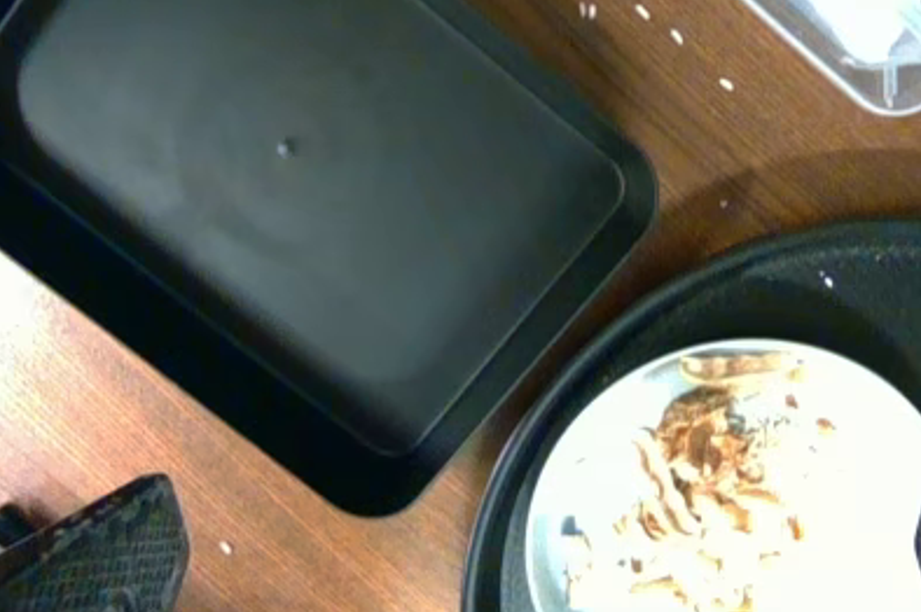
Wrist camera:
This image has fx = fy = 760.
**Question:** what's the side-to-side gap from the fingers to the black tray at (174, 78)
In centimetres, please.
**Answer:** Left: 16.4 cm.

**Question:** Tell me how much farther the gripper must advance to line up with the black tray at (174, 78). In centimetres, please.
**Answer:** 24.9 cm.

